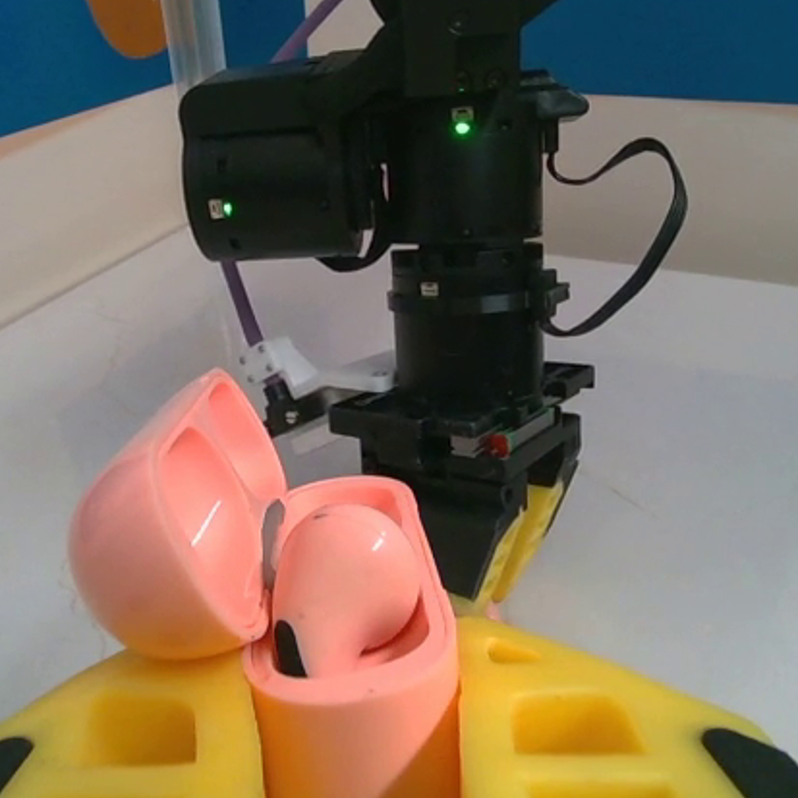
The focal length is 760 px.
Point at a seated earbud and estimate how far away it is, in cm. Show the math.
Location: (344, 596)
Endpoints: (274, 595), (420, 583)
Size in the image = sqrt((420 - 274)**2 + (595 - 583)**2) = 146 px
Actual size ~ 1.4 cm
Distance = focal length * actual size / size in the image = 760 * 1.4 / 146 = 7.3 cm
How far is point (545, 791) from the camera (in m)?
0.056
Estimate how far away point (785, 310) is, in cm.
55.9
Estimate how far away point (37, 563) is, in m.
0.367
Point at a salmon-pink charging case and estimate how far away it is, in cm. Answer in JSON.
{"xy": [165, 545], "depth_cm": 6.4}
